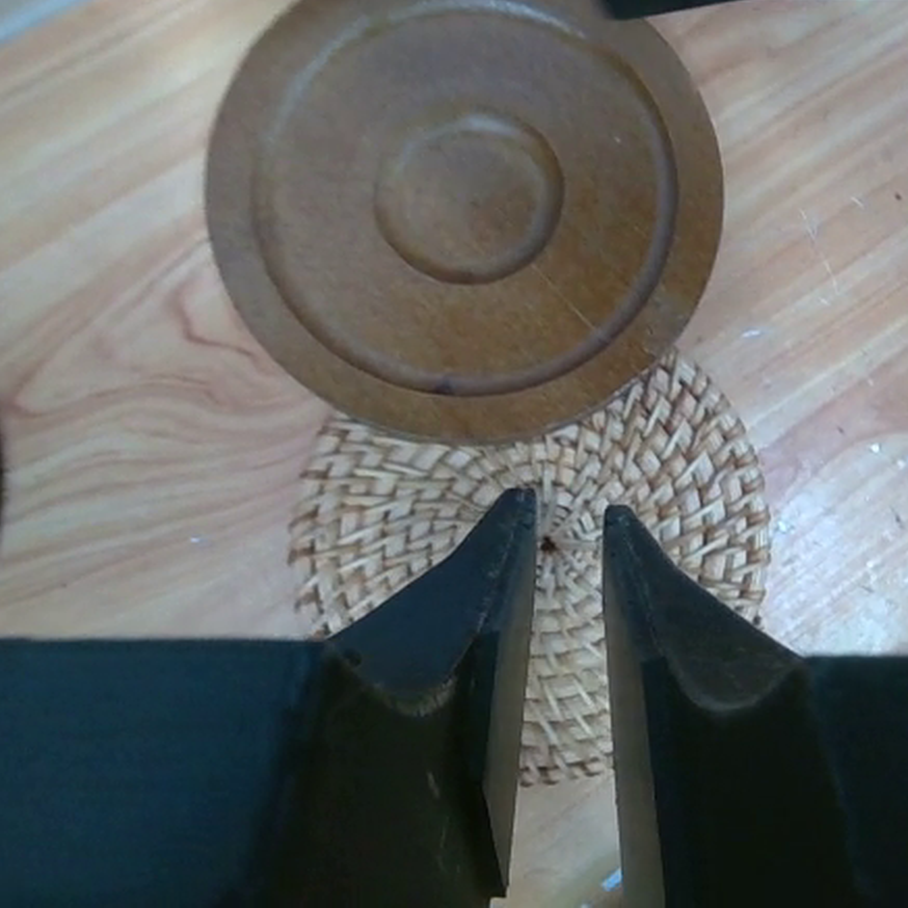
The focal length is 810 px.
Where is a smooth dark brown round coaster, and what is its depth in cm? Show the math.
Location: (466, 175)
Edges: (270, 350), (657, 36)
Size in the image = √((657 − 270)² + (350 − 36)²) = 498 px
Actual size ≈ 11.1 cm
Distance from the camera = focal length × actual size ÷ size in the image = 810 × 11.1 ÷ 498 = 18.1 cm
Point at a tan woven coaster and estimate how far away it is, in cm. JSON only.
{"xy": [387, 503], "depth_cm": 18.1}
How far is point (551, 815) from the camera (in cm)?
18.3
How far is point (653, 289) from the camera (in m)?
0.175
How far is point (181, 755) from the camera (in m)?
0.031
